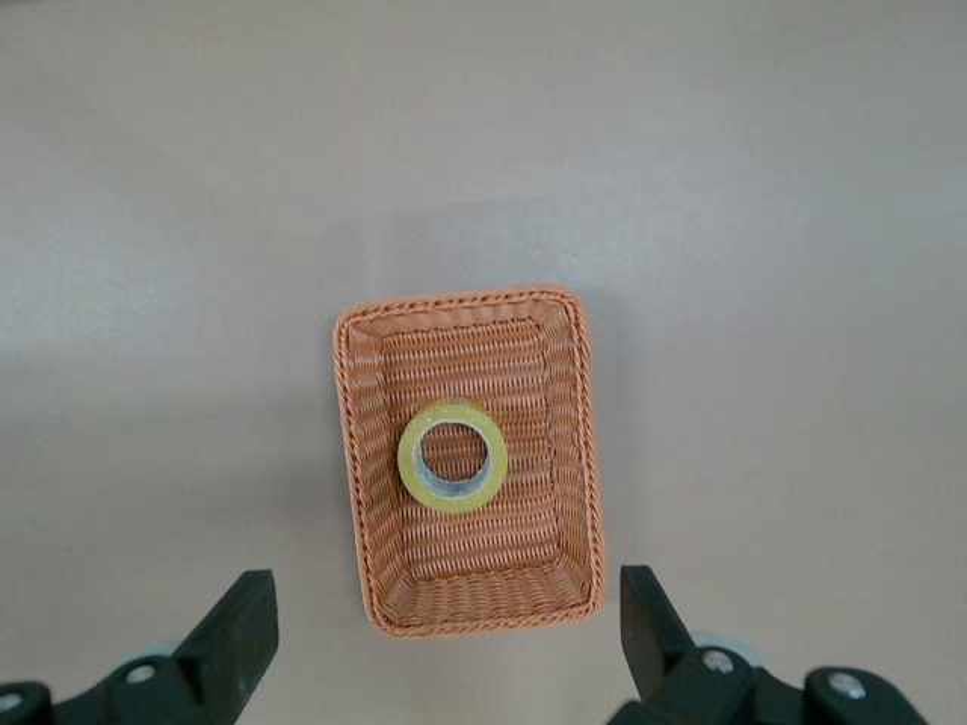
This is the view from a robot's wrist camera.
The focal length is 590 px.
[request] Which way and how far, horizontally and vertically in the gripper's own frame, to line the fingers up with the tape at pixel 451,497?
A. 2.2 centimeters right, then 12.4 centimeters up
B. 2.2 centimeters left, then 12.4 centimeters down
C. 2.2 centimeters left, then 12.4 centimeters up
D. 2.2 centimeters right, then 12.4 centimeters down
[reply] B. 2.2 centimeters left, then 12.4 centimeters down
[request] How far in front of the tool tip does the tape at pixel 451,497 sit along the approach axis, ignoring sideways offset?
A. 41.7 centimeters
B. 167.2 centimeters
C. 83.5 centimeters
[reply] A. 41.7 centimeters
